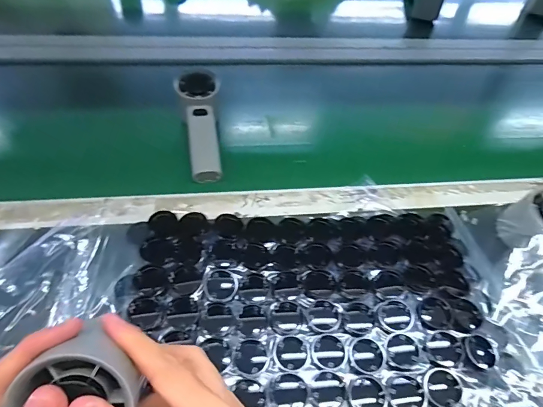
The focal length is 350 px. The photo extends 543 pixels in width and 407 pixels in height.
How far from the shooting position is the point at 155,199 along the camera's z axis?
1.318 feet

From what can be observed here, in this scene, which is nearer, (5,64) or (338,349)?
(338,349)

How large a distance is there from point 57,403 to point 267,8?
1537 millimetres

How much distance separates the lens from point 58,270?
306 mm

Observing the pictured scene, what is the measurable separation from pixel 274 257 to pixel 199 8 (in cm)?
118.2

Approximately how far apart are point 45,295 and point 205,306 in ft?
0.439

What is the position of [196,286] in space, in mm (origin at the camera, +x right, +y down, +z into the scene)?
(-71, 80, 328)

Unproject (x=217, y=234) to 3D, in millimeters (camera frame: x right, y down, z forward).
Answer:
(-55, 33, 359)

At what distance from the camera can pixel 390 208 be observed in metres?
0.418

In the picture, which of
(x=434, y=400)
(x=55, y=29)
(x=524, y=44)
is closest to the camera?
(x=434, y=400)

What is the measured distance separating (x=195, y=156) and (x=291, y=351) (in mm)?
250

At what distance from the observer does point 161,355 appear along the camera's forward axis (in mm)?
178

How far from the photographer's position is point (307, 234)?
37.4 centimetres

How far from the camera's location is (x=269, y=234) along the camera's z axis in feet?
1.215

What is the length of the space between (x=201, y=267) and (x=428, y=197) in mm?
284

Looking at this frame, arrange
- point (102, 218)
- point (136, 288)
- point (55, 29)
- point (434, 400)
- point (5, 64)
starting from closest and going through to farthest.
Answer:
1. point (434, 400)
2. point (136, 288)
3. point (102, 218)
4. point (5, 64)
5. point (55, 29)

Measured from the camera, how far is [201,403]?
16.3 centimetres

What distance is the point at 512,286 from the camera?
336 mm

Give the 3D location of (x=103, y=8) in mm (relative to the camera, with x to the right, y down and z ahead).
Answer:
(-551, -635, 1206)

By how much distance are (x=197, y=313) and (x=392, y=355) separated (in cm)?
17.7

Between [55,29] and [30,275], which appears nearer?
[30,275]

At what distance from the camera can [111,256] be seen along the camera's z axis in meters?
0.342

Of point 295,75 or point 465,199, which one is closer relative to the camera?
point 465,199
